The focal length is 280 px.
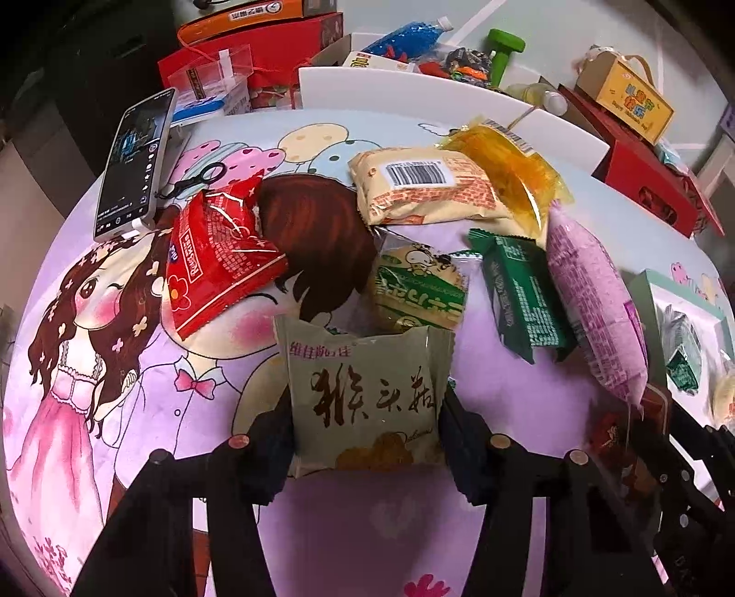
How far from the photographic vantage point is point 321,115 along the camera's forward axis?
23.0 centimetres

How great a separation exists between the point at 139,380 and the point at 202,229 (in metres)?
0.095

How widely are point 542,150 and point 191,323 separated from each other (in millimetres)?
403

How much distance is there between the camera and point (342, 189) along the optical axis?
0.181 meters

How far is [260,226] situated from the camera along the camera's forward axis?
0.153 metres

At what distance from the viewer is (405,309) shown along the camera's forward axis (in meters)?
0.129

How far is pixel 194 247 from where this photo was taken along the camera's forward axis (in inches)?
4.57

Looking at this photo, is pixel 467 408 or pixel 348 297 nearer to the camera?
pixel 467 408

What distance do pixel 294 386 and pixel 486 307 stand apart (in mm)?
113

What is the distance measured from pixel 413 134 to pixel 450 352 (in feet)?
0.692

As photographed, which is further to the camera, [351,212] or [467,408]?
[351,212]

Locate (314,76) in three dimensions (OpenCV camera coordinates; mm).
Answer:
(-60, -276, 235)

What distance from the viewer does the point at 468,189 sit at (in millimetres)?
151

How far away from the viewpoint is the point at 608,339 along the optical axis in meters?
0.089

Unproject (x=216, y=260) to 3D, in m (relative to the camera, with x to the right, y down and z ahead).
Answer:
(-0.068, -0.025, 0.114)

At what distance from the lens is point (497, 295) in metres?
0.145

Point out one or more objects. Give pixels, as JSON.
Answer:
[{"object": "phone", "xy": [133, 166]}]

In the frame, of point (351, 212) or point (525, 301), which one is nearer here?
point (525, 301)
